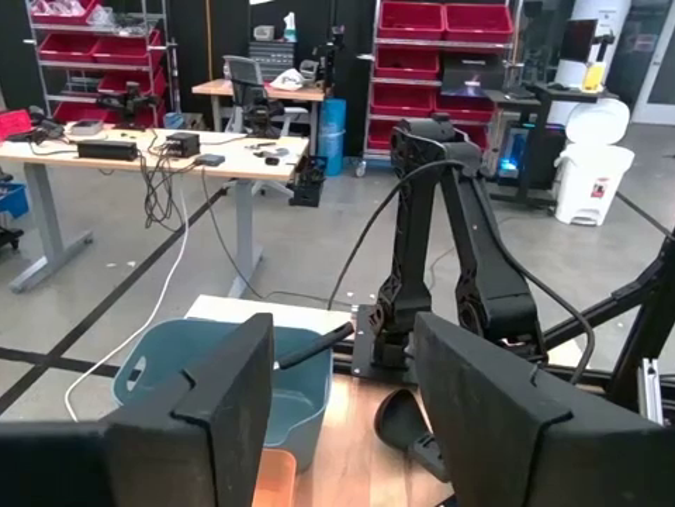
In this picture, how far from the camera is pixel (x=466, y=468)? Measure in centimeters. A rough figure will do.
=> 8
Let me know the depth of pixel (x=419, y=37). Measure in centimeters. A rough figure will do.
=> 417
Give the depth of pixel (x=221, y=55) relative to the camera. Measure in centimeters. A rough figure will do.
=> 486
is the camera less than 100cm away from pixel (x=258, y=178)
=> No.
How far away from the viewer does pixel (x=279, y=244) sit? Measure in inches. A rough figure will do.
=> 127
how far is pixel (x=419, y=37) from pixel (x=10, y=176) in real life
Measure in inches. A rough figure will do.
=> 145
